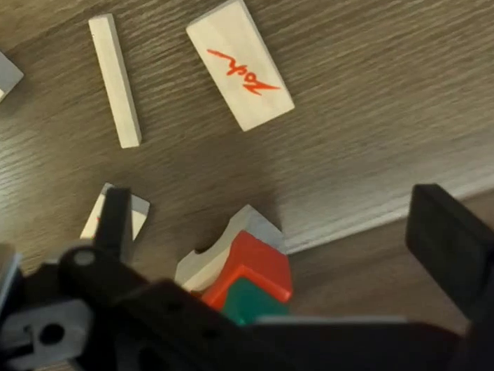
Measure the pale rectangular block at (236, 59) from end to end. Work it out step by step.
Physical size ≈ 5.9 cm
Opposite edges: (212, 10), (267, 120)
Size in pixels = √((267 - 212)² + (120 - 10)²) = 123 px
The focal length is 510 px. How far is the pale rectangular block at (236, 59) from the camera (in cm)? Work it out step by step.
Depth = focal length × physical size / size in pixels = 510 × 5.9 / 123 = 24.5 cm
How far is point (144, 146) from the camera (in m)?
0.284
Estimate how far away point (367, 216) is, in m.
0.284
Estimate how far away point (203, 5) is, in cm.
24.9
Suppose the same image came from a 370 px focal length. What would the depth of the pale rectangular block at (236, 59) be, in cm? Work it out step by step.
Depth = focal length × physical size / size in pixels = 370 × 5.9 / 123 = 17.7 cm
